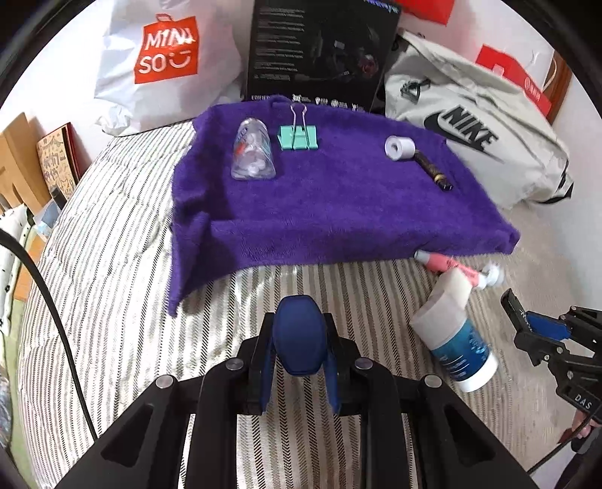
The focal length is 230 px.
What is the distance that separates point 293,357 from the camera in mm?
88

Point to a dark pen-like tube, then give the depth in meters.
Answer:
(433, 171), 0.249 meters

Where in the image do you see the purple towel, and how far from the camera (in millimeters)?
(339, 211), 195 millimeters

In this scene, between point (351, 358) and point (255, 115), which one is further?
point (255, 115)

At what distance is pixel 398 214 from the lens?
0.673 feet

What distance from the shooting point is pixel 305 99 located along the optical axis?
0.31m

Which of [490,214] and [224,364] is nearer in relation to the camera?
[224,364]

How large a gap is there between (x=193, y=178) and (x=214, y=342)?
0.389 feet

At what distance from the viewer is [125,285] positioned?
0.14 metres

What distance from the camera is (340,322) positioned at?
149 mm

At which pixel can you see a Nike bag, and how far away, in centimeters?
(470, 132), 23.6 centimeters

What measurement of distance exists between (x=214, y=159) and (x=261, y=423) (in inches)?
8.63

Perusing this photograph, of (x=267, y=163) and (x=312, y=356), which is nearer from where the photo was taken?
(x=312, y=356)

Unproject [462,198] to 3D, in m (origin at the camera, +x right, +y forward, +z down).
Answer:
(0.220, 0.242, -0.083)

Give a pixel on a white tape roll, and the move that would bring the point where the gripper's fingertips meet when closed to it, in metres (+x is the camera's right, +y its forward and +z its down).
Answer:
[400, 148], offset (0.128, 0.111, -0.175)

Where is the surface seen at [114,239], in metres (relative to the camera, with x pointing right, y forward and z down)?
(-0.163, 0.158, -0.019)

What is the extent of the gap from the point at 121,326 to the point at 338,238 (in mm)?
164

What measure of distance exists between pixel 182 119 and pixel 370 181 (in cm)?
27.7

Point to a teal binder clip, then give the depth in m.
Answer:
(298, 135), 0.230 m

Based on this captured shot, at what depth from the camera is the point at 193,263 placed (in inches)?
4.72

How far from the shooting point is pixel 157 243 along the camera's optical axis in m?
0.17

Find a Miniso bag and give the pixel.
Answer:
(166, 64)

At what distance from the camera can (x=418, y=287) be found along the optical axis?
0.559 ft
